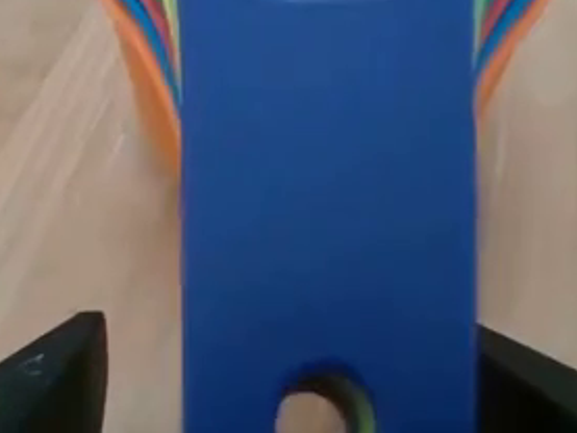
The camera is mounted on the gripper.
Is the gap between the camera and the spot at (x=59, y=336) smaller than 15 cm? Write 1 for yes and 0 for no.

1

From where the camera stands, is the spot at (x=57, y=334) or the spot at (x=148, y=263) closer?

the spot at (x=57, y=334)

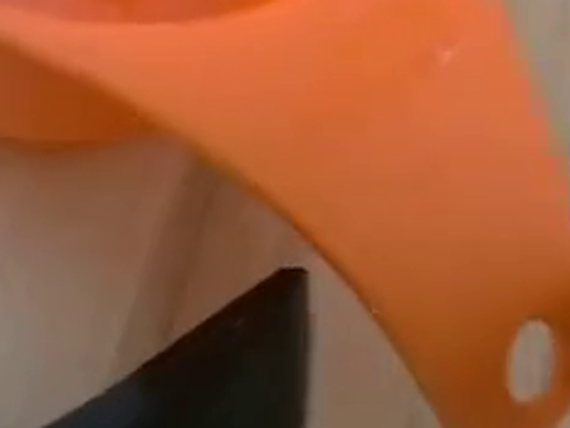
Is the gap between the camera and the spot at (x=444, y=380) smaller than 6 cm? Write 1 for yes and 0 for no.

0

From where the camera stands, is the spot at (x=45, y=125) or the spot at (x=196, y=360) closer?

the spot at (x=196, y=360)

